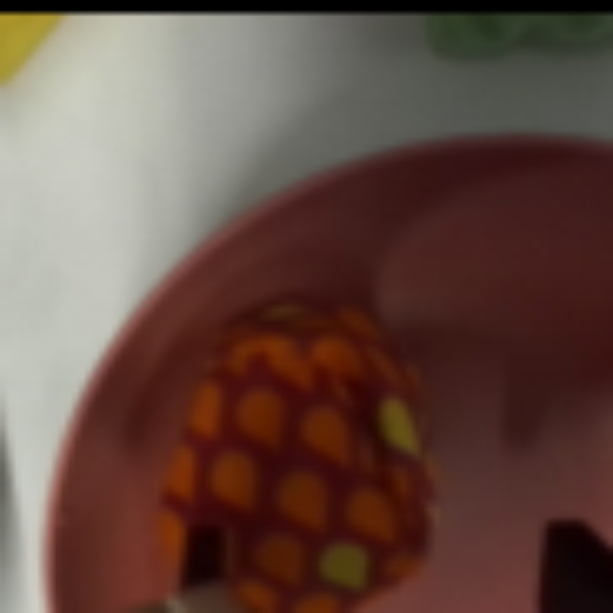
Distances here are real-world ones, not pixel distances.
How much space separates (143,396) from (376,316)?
6.0 cm

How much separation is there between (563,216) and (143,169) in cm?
9.8

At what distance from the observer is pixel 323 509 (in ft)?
0.484

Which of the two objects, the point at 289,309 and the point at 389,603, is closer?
the point at 289,309

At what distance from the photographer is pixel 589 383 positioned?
20.0cm

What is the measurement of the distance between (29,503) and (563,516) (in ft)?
0.460

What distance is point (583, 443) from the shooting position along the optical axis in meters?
0.201

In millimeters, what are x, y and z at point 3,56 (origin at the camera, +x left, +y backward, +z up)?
(70, -191, 57)

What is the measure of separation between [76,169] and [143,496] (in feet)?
0.274

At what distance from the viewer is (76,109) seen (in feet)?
0.666

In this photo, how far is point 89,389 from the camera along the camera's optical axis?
5.70 inches

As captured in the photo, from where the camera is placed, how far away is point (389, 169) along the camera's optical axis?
0.479 feet

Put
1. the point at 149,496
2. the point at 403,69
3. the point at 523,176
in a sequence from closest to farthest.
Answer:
the point at 523,176
the point at 149,496
the point at 403,69

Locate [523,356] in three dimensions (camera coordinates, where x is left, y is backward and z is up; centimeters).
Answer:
(-5.2, -20.0, -1.3)

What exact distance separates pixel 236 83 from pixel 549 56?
7.1 cm

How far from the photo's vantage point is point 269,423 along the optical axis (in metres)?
0.149

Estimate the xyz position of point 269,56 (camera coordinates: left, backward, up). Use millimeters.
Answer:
(9, -201, 57)

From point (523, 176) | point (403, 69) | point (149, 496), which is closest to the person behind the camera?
point (523, 176)

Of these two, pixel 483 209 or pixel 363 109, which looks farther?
pixel 363 109

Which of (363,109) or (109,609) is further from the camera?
(363,109)

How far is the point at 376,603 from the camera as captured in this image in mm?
206

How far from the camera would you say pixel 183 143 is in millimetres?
203
